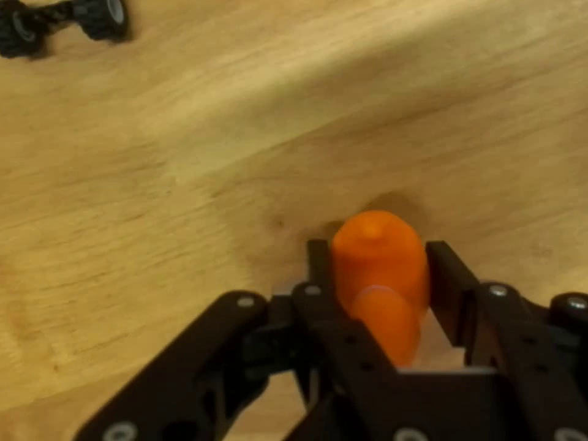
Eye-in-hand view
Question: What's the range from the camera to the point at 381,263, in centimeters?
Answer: From the viewpoint of this photo, the point at 381,263 is 15.2 cm away.

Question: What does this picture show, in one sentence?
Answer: It shows a black gripper with a rounded orange object between its fingers, above a wooden surface with small toy-like wheels in the corner.

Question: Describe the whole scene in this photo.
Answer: A black gripper reaches in from the bottom of the view, with a smooth, rounded orange object between its fingers. Below it is a light wooden surface with visible grain. A pair of small black wheels, like those on a toy, sits in the top left corner.

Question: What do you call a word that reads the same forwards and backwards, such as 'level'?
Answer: A palindrome

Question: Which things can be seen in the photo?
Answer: A black gripper, a rounded orange object, small black wheels and a wooden surface.

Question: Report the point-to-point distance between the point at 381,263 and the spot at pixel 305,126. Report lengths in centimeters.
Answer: A straight line from the point at 381,263 to the spot at pixel 305,126 would be 6.6 cm long.

